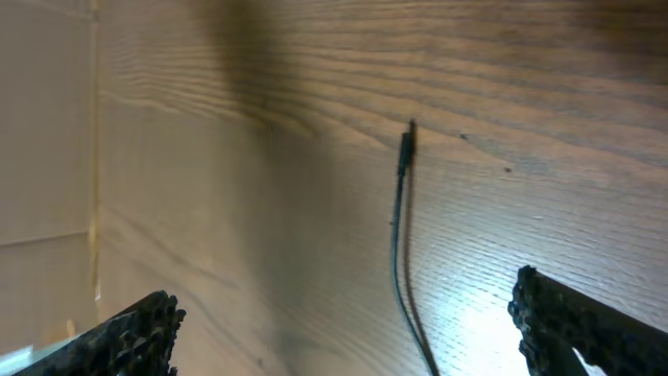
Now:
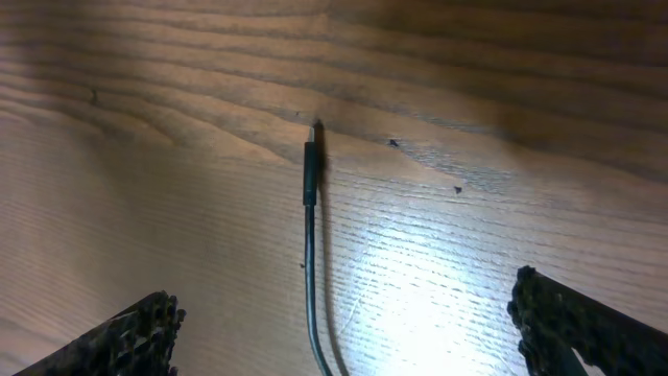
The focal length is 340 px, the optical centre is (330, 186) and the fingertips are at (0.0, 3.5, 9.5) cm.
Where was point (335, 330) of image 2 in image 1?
[410, 274]
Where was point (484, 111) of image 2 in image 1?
[529, 115]
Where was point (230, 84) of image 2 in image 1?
[355, 95]
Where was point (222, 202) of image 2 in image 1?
[340, 175]
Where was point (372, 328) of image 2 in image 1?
[437, 273]
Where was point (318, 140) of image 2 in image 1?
[412, 133]
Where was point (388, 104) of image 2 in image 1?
[462, 110]
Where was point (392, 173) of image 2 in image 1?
[461, 158]
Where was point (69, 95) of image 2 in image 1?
[249, 101]
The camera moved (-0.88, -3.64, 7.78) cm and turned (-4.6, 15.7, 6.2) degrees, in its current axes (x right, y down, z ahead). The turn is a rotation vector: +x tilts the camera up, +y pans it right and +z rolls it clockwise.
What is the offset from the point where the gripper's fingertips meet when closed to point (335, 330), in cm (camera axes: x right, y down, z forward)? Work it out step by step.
Same point in image 1: (410, 274)
Lens distortion: small
Without the rotation = (410, 274) rotated by (4.6, -15.7, -6.2) degrees = (322, 239)
Disparity in y = 239 − 330 = -91 px
Pixels from centre = 239 − 186 = 53 px
Depth = (focal length × move down − pixels from centre × move ahead) ÷ disparity = (340 × (-3.64) − 53 × 7.78) ÷ (-91) = (-1237.6 − 412.34) ÷ (-91) = -1649.94 ÷ (-91) = 18.1 cm
Right of the camera = (x − centre x) × depth ÷ focal length = (335 − 330) × 18.1 ÷ 340 = 0.3 cm
Down from the camera = (y − centre y) × depth ÷ focal length = (330 − 186) × 18.1 ÷ 340 = 7.7 cm
From the fingertips = (right, down, depth) − fingertips = (0.3, 7.7, 18.1) − (0.0, 3.5, 9.5) = (0.3, 4.2, 8.6) cm
Is that point where the fingertips would close? no
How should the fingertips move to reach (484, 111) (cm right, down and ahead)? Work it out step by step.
Same point in image 1: (529, 115)
Lens distortion: small
Without the rotation = (529, 115) rotated by (4.6, -15.7, -6.2) degrees = (413, 80)
Disparity in x = 413 − 484 = -71 px
Pixels from centre = 413 − 330 = 83 px
Depth = (focal length × move right − pixels from centre × move ahead) ÷ disparity = (340 × (-0.88) − 83 × 7.78) ÷ (-71) = (-299.2 − 645.74) ÷ (-71) = -944.94 ÷ (-71) = 13.3 cm
Right of the camera = (x − centre x) × depth ÷ focal length = (484 − 330) × 13.3 ÷ 340 = 6.0 cm
Down from the camera = (y − centre y) × depth ÷ focal length = (111 − 186) × 13.3 ÷ 340 = -2.9 cm
From the fingertips = (right, down, depth) − fingertips = (6.0, -2.9, 13.3) − (0.0, 3.5, 9.5) = (6.0, -6.4, 3.8) cm
Is that point where the fingertips would close? no
